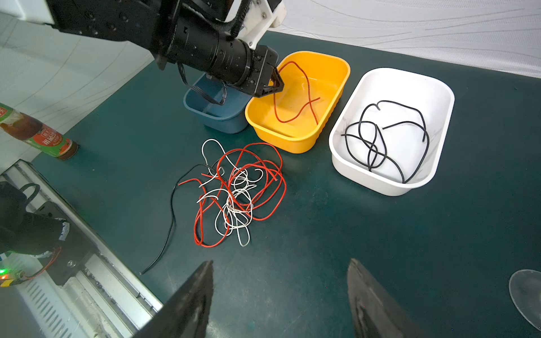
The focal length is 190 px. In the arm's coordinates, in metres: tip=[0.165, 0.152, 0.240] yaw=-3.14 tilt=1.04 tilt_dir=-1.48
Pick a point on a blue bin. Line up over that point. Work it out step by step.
Blue bin: pixel (224, 117)
Going straight down, the gripper lands at: (299, 283)
Error right in the picture ≈ -0.136 m
Error up in the picture ≈ 0.276 m
Picture right, in the arm's axes = (cos(yaw), sin(yaw)) = (cos(-3.14), sin(-3.14)) = (-1.000, -0.002)
Picture up, in the arm's axes = (-sin(yaw), cos(yaw)) = (0.002, -1.000)
Move = error right × picture right + error up × picture up = -0.136 × (-1.000, -0.002) + 0.276 × (0.002, -1.000) = (0.137, -0.276) m
Goal = tip + move = (0.165, 0.152) + (0.137, -0.276) = (0.302, -0.124) m
Length of the move = √(0.137² + (-0.276)²) = 0.308 m
Lined up already (within 0.02 m)? 0.308 ≥ 0.02, so no
